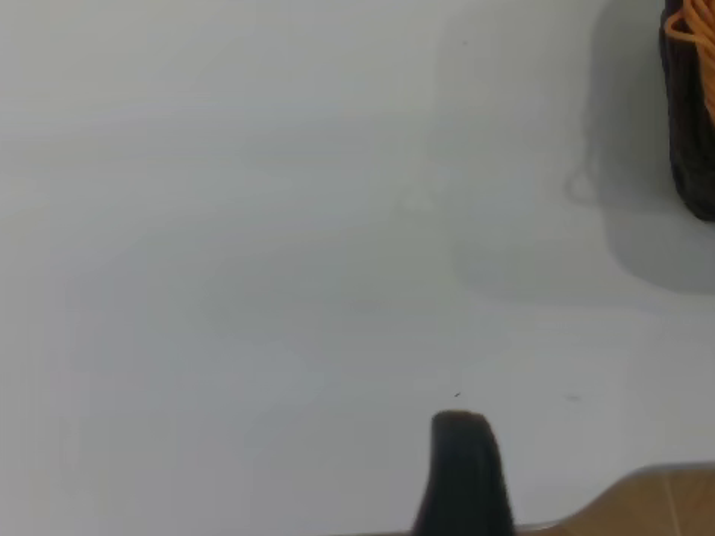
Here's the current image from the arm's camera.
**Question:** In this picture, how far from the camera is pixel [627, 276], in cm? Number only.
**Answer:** 52.4

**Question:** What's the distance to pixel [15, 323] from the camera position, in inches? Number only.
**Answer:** 19.9

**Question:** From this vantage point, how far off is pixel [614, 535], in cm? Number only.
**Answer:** 150.1

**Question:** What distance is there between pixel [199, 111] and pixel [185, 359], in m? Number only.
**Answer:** 0.168

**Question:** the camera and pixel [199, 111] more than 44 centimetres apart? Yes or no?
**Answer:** yes

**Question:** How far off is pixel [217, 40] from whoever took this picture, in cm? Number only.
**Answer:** 60.7

